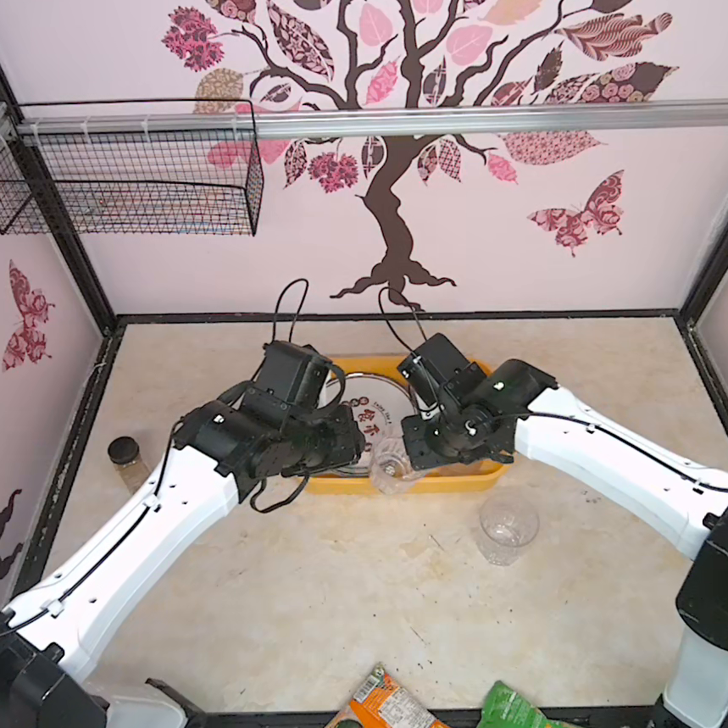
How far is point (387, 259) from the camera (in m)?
1.192
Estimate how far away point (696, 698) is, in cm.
61.8
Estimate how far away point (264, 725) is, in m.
0.789
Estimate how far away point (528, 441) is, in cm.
57.2
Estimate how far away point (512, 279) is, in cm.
124.0
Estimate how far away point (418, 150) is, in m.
1.012
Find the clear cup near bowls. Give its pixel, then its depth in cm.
(506, 527), 94.4 cm
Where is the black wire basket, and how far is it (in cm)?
(193, 168), 96.3 cm
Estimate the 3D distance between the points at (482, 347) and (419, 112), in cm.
45.0
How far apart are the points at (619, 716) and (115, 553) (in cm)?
66.6
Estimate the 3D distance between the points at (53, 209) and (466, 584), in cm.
90.7
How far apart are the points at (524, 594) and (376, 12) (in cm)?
84.4
